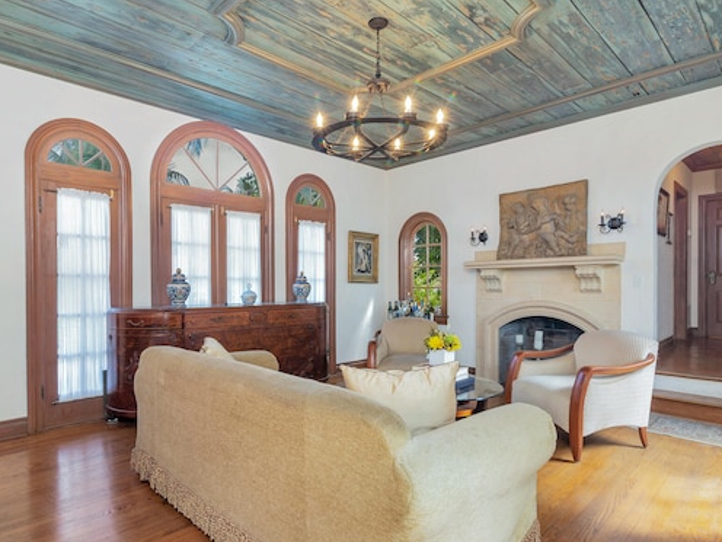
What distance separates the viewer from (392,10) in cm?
313

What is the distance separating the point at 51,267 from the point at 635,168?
5.69 meters

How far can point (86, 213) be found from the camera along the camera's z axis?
158 inches

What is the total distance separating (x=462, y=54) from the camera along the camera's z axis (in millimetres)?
3735

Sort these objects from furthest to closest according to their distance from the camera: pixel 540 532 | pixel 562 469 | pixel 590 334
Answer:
1. pixel 590 334
2. pixel 562 469
3. pixel 540 532

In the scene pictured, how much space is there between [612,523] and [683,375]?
2.71 meters

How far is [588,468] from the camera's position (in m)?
3.16

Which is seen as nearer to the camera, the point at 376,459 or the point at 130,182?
the point at 376,459

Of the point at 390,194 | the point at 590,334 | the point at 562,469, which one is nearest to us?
the point at 562,469

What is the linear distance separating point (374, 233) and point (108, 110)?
3.83 m

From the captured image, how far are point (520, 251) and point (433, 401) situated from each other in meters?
3.93

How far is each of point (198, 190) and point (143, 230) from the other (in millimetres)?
767

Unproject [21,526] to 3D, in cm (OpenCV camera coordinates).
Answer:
(-180, 135, 225)

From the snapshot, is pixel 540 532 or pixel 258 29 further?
pixel 258 29

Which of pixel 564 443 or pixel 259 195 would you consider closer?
pixel 564 443

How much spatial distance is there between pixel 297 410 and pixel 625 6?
3414mm

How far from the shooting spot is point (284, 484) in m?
1.74

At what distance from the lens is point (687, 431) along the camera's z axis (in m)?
3.94

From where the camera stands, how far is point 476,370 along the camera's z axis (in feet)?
19.2

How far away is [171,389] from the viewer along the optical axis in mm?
2470

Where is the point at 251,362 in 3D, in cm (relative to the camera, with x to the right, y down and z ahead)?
(-83, 68, 331)

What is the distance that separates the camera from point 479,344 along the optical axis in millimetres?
5902

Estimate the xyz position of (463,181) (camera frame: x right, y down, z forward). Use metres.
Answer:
(1.36, -1.19, 6.18)
